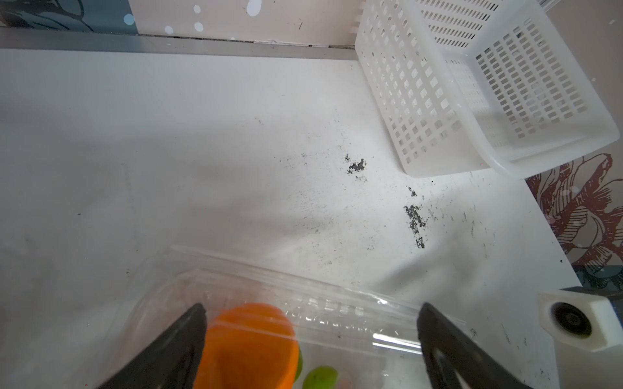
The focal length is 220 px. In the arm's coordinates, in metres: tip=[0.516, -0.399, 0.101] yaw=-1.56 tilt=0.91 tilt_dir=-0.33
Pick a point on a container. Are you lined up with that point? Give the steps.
Container: at (355, 330)
Going straight down, the gripper lands at: (266, 299)
Offset right in the image ≈ 0.080 m
Offset up in the image ≈ -0.025 m
Image right, in the arm's axes = (cos(yaw), sin(yaw)) = (cos(-1.56), sin(-1.56)) = (0.011, -1.000)
Image up, in the arm's axes = (-sin(yaw), cos(yaw)) = (1.000, 0.011)
Move = offset right · image right + offset up · image up = 0.080 · (0.011, -1.000) + (-0.025) · (1.000, 0.011) = (-0.024, -0.080) m
Target = tip + move = (0.516, -0.399) + (-0.024, -0.080) = (0.492, -0.479) m
Length of the move = √((-0.024)² + (-0.080)²) = 0.084 m
Lined up (within 0.02 m)? 0.084 ≥ 0.02, so no
